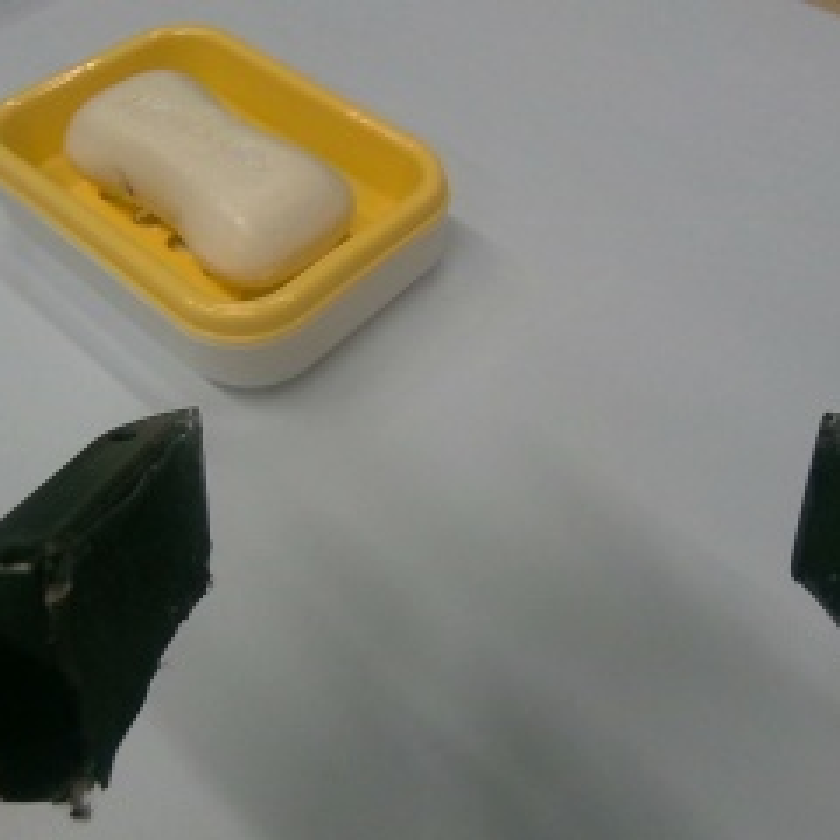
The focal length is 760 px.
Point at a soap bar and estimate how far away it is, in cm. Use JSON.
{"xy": [250, 197], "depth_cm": 20.6}
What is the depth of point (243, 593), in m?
0.186
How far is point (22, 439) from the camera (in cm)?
20.7
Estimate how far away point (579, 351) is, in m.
0.234
